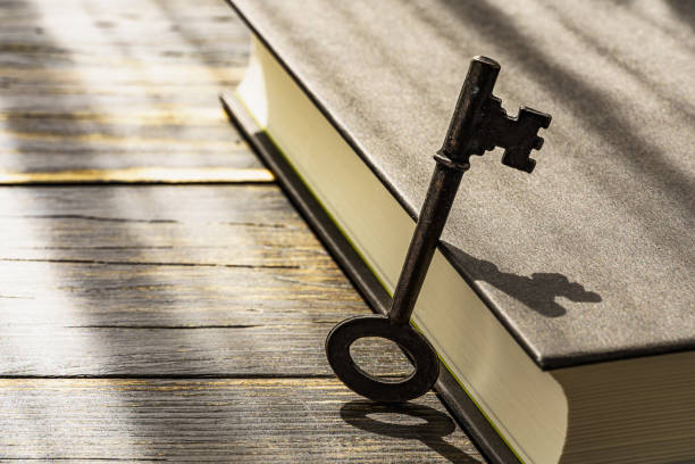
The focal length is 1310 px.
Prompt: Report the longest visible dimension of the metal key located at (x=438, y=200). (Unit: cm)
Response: 8.1 centimeters

